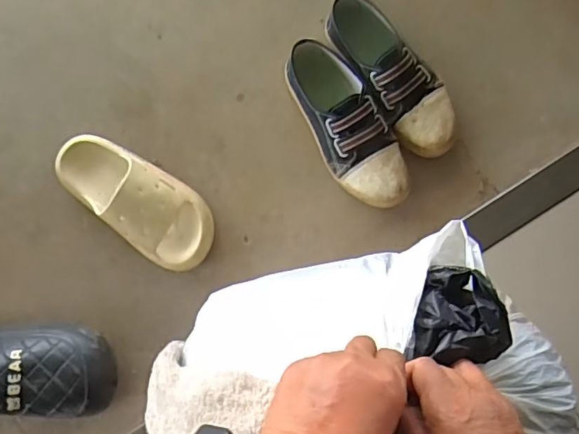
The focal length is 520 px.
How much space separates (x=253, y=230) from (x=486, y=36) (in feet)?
1.374

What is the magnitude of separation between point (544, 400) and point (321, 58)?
492mm

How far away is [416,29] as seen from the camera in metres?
0.727

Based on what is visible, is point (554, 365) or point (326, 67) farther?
point (326, 67)

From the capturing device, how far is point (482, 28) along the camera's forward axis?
2.316ft

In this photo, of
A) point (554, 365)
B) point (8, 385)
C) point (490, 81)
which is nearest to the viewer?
point (554, 365)

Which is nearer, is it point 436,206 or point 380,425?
point 380,425

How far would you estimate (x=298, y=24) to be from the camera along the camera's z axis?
73.2 cm

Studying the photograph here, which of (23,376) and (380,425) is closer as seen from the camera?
(380,425)

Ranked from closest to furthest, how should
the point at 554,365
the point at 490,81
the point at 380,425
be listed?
the point at 380,425 < the point at 554,365 < the point at 490,81

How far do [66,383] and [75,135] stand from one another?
1.069 ft

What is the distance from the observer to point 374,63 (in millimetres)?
660

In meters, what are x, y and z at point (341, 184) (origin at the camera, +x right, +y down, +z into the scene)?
(0.069, -0.043, 0.687)

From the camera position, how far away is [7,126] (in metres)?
0.751

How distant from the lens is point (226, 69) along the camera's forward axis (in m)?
0.744

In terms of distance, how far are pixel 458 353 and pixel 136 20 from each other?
2.076 feet

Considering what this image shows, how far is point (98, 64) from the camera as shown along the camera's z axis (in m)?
0.751

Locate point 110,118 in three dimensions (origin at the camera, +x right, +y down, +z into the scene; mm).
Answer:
(-248, -137, 746)

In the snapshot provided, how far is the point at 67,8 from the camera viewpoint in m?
0.760

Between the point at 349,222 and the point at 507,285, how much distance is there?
219mm

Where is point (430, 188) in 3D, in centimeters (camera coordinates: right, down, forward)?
(19.3, -3.9, 70.3)

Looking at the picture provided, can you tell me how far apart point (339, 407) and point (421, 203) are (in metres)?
0.464

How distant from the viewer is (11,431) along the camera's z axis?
703 millimetres
